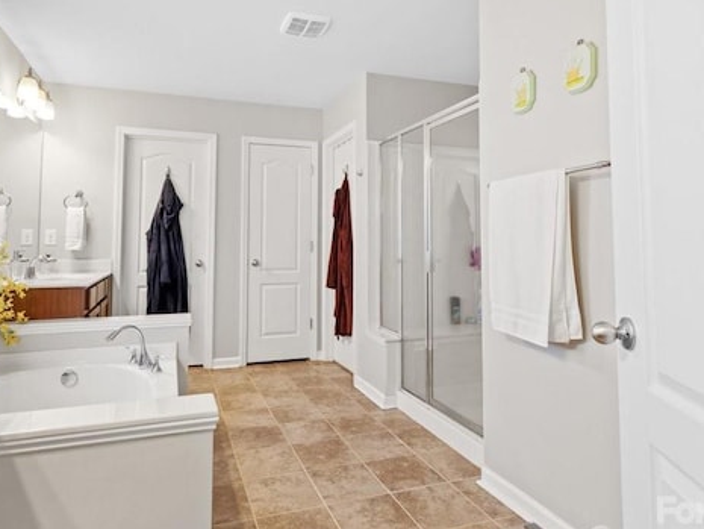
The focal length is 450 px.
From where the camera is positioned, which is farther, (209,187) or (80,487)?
(209,187)

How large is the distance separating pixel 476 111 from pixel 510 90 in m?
0.56

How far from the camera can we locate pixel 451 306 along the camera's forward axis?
113 inches

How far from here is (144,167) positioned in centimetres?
387

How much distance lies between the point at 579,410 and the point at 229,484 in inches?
59.7

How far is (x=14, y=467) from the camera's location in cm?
105

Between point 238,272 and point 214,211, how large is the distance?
59cm

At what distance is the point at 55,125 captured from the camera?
11.7 feet

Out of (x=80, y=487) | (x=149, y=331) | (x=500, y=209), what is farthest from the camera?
(x=149, y=331)

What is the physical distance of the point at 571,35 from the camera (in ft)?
5.46

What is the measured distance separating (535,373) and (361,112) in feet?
7.94

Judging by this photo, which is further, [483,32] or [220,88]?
[220,88]

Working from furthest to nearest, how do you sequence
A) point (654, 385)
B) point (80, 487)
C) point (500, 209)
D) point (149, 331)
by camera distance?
point (149, 331), point (500, 209), point (80, 487), point (654, 385)

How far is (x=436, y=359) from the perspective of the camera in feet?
9.51

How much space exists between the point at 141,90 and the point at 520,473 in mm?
3908

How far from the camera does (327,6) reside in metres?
2.53

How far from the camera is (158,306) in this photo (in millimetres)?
3781

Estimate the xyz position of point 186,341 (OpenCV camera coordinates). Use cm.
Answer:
(-94, 44, 254)

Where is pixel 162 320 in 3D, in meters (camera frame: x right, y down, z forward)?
(-1.05, 0.31, 2.46)

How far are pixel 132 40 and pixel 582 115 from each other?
2722 mm

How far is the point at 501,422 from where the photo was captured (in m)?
2.04

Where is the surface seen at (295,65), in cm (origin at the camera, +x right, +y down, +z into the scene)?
(-42, -147, 333)

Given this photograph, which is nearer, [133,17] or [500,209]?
[500,209]
